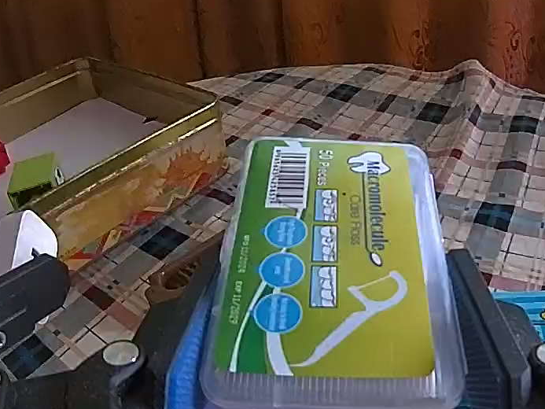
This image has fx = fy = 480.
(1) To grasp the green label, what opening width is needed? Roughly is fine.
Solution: 42 millimeters
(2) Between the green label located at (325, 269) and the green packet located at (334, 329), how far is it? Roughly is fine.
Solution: 15 millimeters
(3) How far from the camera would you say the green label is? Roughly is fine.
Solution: 101 millimeters
